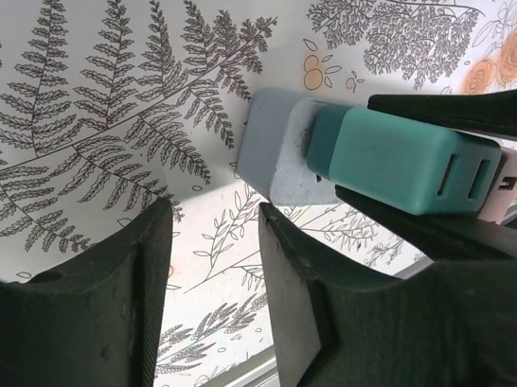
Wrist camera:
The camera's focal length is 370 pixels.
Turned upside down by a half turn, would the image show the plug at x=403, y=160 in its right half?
no
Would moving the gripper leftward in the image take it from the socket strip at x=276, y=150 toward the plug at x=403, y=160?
no
